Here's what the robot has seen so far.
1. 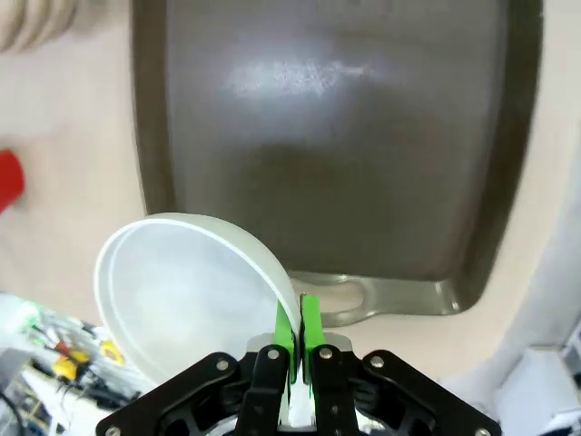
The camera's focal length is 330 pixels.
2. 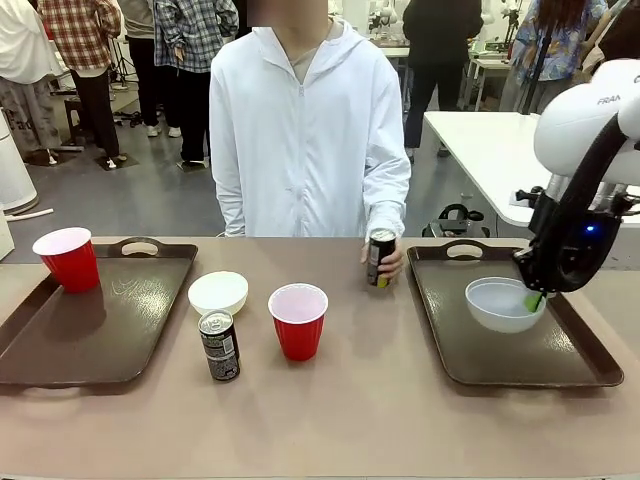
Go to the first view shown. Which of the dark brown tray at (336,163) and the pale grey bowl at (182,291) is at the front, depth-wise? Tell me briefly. The pale grey bowl, by the look of it.
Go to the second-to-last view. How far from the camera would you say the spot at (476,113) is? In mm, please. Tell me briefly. Looks like 204 millimetres.
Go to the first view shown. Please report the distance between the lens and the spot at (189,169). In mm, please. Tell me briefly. About 256 millimetres from the camera.
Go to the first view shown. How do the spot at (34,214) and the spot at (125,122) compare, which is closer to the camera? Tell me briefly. That's the spot at (125,122).
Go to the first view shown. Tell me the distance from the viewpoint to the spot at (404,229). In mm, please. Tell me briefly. Approximately 256 millimetres.
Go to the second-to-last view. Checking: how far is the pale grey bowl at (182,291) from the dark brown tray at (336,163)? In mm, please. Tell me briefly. Approximately 140 millimetres.
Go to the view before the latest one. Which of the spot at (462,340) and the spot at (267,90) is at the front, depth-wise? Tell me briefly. It looks like the spot at (267,90) is nearer.
